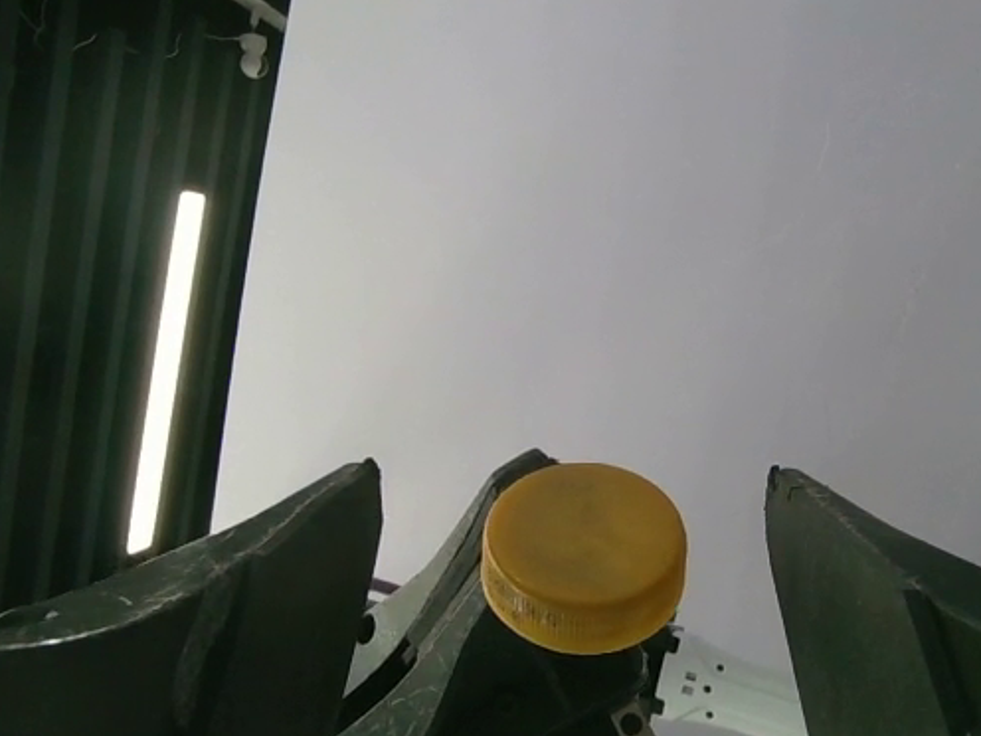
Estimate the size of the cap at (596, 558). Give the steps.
True span ≈ 3.6 cm
Opposite edges: (483, 558), (685, 558)
Span in pixels = 685 - 483 = 202 px
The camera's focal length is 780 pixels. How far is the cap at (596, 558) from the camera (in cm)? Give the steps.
Depth = focal length × true span / span in pixels = 780 × 3.6 / 202 = 13.9 cm
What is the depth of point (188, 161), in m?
2.063
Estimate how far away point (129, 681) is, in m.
0.067
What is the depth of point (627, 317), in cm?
86.3
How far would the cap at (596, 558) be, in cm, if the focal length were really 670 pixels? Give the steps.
Depth = focal length × true span / span in pixels = 670 × 3.6 / 202 = 11.9 cm
